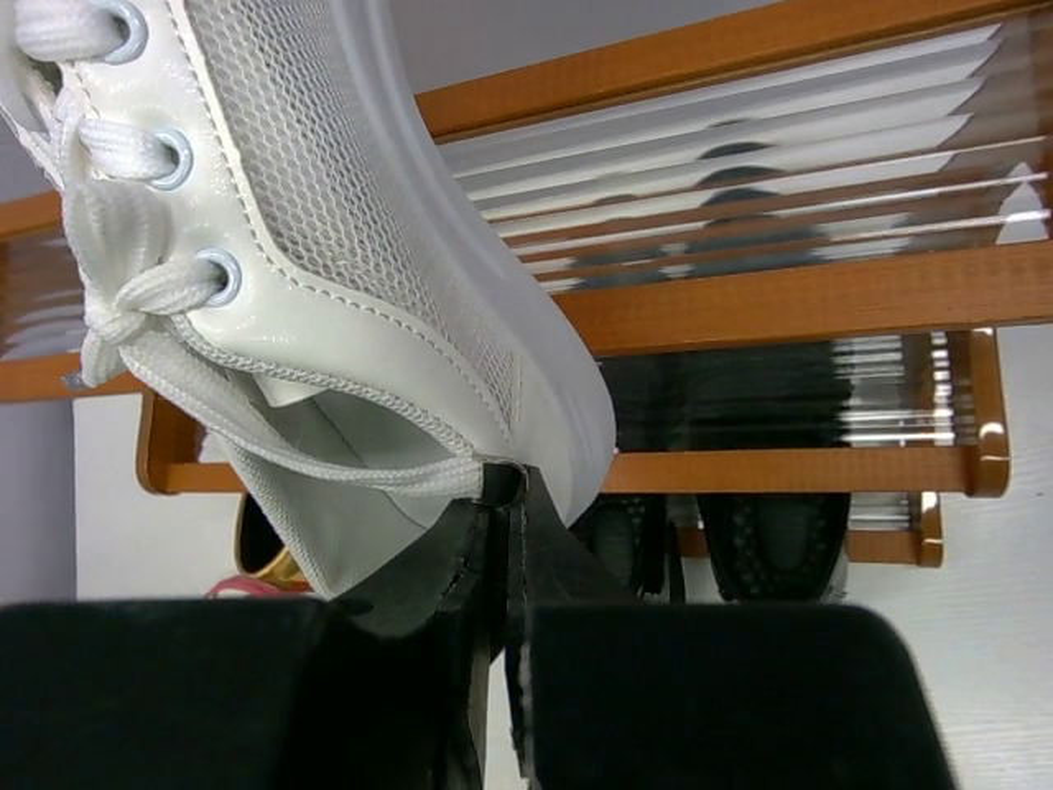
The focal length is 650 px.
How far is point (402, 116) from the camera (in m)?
0.13
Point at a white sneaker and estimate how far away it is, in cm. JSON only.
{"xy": [290, 270], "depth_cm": 11.2}
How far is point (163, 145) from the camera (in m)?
0.11
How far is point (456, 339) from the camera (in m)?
0.13
